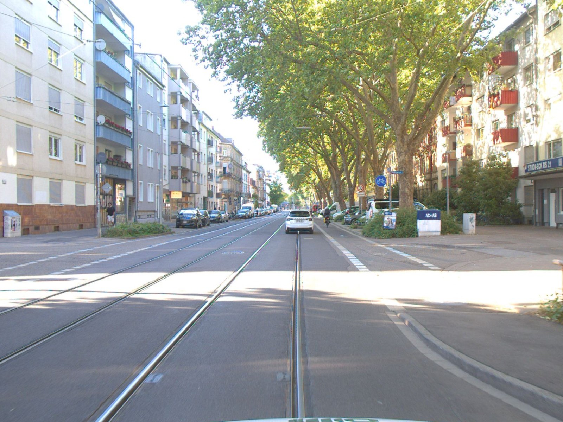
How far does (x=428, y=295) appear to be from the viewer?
1031 cm

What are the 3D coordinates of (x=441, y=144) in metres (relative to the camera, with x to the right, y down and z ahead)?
(18.88, -7.51, 66.28)

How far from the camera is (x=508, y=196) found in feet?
132

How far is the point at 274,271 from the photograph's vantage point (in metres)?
13.9

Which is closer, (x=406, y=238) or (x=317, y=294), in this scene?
(x=317, y=294)

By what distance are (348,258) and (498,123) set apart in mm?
35441

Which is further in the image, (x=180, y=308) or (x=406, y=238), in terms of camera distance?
(x=406, y=238)

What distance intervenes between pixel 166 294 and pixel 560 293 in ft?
21.3

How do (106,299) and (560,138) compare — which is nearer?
(106,299)

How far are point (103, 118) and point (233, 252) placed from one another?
2708 cm

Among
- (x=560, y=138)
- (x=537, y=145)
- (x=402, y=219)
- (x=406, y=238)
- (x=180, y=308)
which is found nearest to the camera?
(x=180, y=308)

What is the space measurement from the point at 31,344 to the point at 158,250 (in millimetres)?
15036

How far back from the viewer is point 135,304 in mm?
9396

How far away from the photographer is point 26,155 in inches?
1269

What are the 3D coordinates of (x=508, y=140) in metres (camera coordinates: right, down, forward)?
(17.31, -5.13, 42.71)

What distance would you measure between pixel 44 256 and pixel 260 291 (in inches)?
450

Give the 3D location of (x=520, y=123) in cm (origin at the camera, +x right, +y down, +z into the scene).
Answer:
(1818, -630, 4250)

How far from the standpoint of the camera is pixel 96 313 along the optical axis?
8.74 metres

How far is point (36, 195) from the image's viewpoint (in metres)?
33.3

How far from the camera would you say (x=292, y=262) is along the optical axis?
16091 mm

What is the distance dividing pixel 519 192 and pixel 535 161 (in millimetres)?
7041

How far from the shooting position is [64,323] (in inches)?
312

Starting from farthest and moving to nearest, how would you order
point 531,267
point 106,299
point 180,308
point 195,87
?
point 195,87 → point 531,267 → point 106,299 → point 180,308
